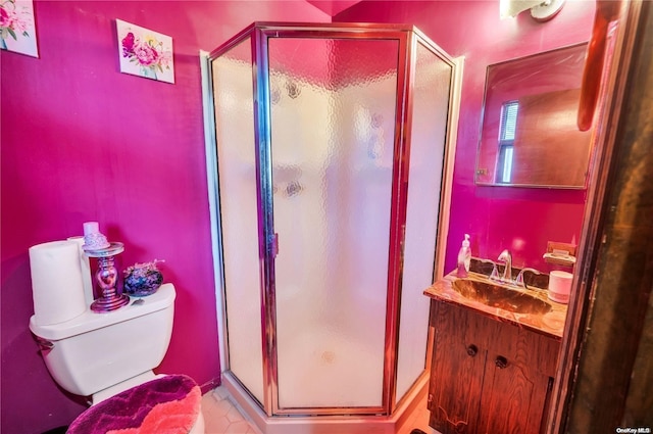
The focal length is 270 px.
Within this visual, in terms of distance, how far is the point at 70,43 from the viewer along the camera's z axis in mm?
1063

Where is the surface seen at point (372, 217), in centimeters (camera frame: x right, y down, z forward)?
(24, 0, 140)

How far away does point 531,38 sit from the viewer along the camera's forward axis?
1.28 m

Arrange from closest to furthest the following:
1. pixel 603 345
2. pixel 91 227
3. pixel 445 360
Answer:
pixel 603 345 → pixel 91 227 → pixel 445 360

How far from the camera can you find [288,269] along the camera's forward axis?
1.44 m

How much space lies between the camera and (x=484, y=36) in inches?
55.1

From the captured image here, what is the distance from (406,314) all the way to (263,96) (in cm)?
128

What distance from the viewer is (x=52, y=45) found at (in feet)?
3.37

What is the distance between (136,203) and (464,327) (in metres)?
1.64

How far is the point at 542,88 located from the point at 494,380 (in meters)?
1.35

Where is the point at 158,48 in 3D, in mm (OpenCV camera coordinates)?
(-784, -787, 1276)

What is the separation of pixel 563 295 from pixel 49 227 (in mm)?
2178

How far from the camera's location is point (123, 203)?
1.26m

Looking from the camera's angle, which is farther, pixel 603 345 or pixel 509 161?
pixel 509 161

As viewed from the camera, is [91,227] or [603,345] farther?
[91,227]

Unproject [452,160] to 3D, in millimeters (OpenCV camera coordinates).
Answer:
(729, -325, 1580)

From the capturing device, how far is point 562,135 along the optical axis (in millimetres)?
1240

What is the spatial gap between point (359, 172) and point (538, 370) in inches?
43.7

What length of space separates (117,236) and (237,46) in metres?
1.04

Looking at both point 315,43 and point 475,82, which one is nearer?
point 315,43

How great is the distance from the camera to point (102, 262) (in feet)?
3.66

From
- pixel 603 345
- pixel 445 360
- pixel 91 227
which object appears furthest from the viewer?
pixel 445 360

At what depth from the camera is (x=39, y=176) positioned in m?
1.04
